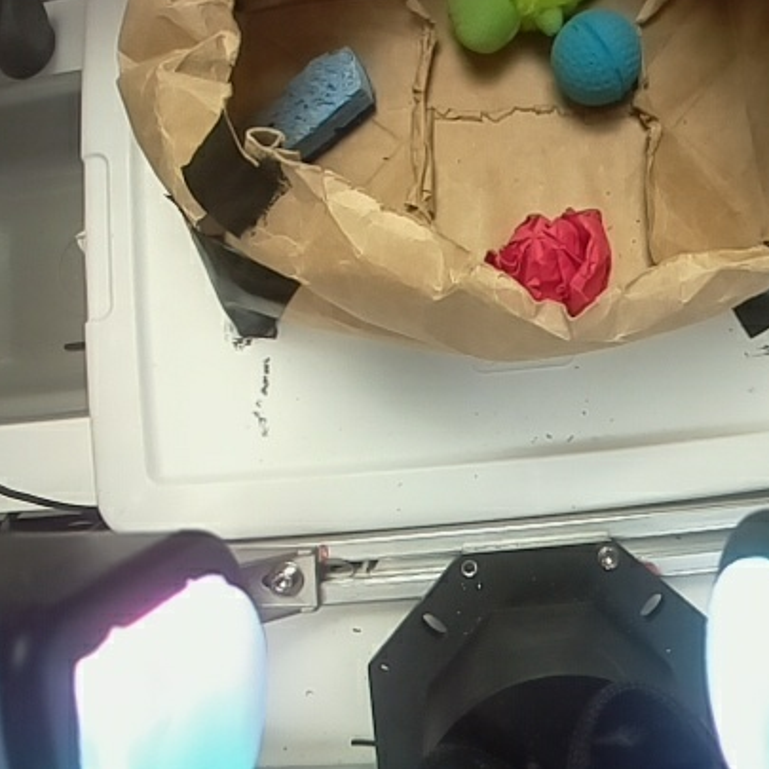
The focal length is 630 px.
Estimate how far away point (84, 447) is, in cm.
31.0
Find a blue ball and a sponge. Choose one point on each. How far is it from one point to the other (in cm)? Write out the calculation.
Blue ball: at (599, 59), depth ≈ 26.6 cm
Sponge: at (318, 99), depth ≈ 28.3 cm
Offset across the image ≈ 12.5 cm
Depth offset = 28.3 − 26.6 = 1.7 cm
Distance = √(offset across the image² + depth offset²) = √(12.5² + 1.7²) = 12.6 cm
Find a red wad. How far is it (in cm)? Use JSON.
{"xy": [555, 257], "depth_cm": 25.2}
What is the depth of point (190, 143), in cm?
18.2
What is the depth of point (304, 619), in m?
0.287
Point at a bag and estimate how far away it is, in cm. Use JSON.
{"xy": [361, 264], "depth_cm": 17.5}
